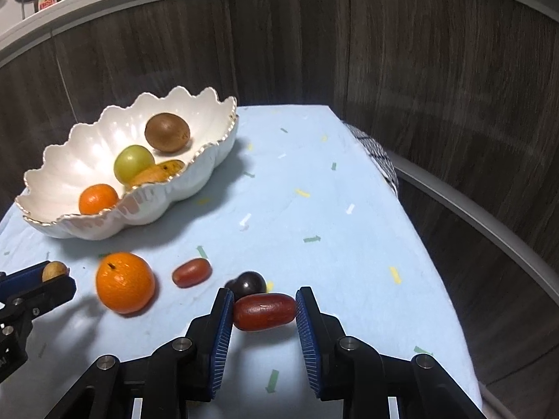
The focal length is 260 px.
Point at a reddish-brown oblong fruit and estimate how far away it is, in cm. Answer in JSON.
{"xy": [256, 312], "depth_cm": 11.4}
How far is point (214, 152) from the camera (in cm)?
20.8
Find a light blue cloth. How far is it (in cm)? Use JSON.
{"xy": [296, 178], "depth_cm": 26.5}
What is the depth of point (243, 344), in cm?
15.0
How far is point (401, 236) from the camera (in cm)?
19.3
